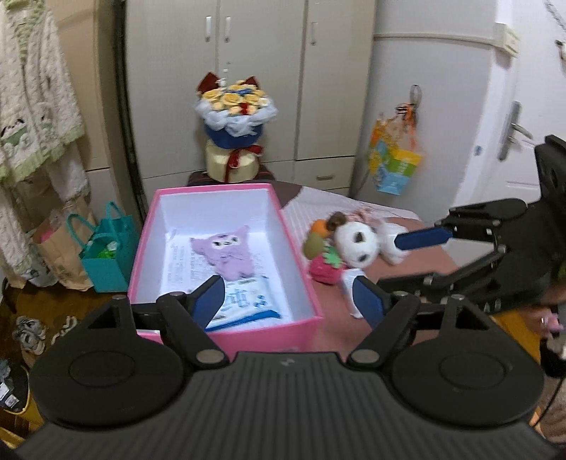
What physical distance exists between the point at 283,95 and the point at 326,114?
0.762 ft

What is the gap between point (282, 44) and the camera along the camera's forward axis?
2.924 feet

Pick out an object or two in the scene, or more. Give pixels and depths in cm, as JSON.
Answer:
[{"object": "red strawberry", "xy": [324, 267], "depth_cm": 41.8}, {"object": "teal bag", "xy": [106, 258], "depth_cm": 78.8}, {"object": "purple plush", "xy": [226, 253], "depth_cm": 42.1}, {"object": "flower bouquet", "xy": [235, 127], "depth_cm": 75.4}, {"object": "pink box", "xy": [311, 300], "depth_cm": 27.4}, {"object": "white panda plush", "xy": [357, 244], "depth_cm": 43.0}]

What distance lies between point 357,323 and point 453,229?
22.6 cm

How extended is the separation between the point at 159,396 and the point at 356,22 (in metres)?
1.299

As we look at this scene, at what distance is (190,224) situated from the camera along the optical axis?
1.566 feet

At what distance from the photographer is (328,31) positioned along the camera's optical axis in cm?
90.8

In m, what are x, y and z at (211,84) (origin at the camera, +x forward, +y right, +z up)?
(0.773, -0.247, 0.443)

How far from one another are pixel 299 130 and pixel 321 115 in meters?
0.123

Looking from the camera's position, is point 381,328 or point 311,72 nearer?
point 381,328

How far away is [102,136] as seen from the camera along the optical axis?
924mm

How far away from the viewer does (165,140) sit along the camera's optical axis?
3.138 feet

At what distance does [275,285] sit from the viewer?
1.356 ft

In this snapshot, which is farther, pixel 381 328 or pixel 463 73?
pixel 463 73

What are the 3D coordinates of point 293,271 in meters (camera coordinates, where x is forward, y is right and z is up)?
(0.340, 0.010, -0.070)

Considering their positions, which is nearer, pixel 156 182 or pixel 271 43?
pixel 271 43

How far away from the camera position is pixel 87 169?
0.976 metres

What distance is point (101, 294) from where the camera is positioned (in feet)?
3.480
